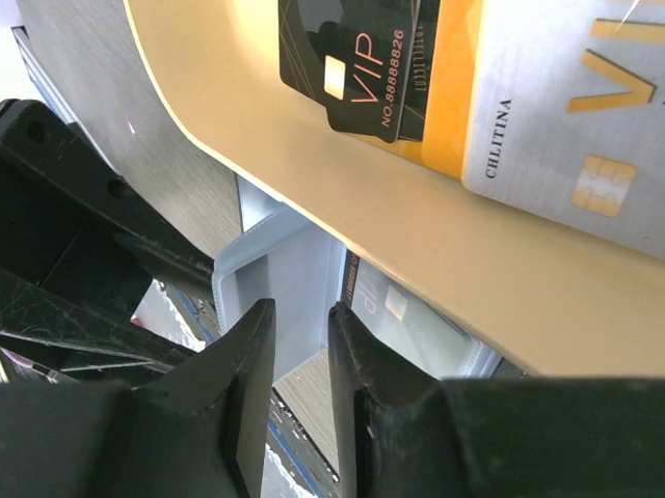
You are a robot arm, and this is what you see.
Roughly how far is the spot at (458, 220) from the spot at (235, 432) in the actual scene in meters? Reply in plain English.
Measured point to point, the spot at (458, 220) and the spot at (235, 432) are 0.066 m apart.
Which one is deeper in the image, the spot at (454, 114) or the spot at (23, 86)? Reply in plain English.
Seen from the camera, of the spot at (23, 86) and the spot at (454, 114) the further one is the spot at (23, 86).
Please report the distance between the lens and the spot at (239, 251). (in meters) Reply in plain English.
The camera sees the spot at (239, 251) at a depth of 0.145 m.
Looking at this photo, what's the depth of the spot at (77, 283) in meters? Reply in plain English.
The picture puts the spot at (77, 283) at a depth of 0.179 m.
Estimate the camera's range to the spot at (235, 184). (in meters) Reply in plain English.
The distance from the camera to the spot at (235, 184) is 0.243 m.
